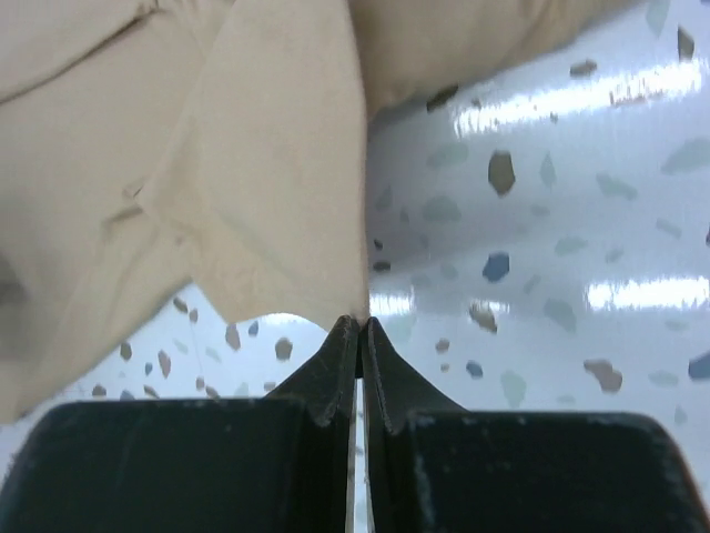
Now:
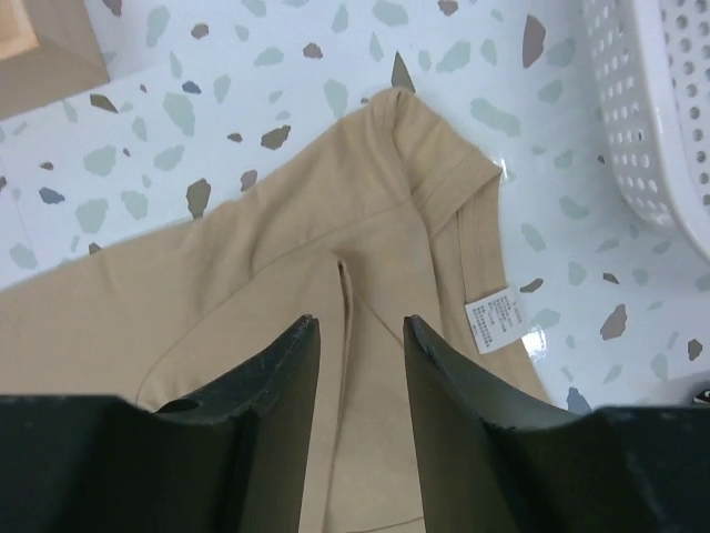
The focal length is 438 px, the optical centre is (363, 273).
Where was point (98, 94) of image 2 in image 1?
out of view
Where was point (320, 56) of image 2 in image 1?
out of view
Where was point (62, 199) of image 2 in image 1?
out of view
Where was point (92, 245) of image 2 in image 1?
out of view
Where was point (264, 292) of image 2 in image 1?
out of view
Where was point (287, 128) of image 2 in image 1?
out of view
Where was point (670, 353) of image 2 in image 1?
out of view
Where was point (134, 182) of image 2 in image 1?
out of view
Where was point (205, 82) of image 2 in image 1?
out of view
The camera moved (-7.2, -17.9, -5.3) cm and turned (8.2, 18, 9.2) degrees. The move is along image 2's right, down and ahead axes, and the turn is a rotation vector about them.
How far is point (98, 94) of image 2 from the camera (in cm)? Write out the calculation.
Match in image 1: out of view, so can't triangulate
Depth by eye ≈ 25.3 cm
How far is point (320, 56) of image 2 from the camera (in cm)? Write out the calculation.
Match in image 1: out of view, so can't triangulate
Depth by eye ≈ 24.5 cm
